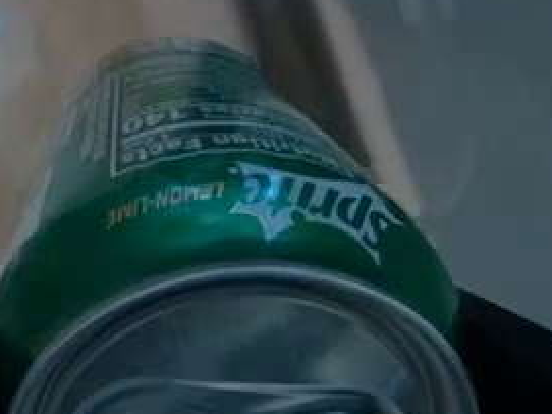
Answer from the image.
- Depth reading at the point at (202, 123)?
- Approximately 88 mm
- Camera-wise, the point at (80, 317) or the point at (430, 86), which is closer?
- The point at (80, 317)
- Can you tell how far the point at (86, 410) is from the camera?
- Approximately 70 mm
- Can you see whether the point at (294, 9) or the point at (235, 137) is farther from the camera?
- The point at (294, 9)
- dist the point at (235, 137) to the point at (294, 9)?
- Approximately 198 mm
- What distance is the point at (536, 180) from the camera at?
- Approximately 324 mm
- What's the straight distance from the point at (430, 86) over to the point at (202, 123)?
- Approximately 224 mm
- Please compute the straight-line distance between the point at (536, 180) and the point at (80, 317).
- Approximately 291 mm
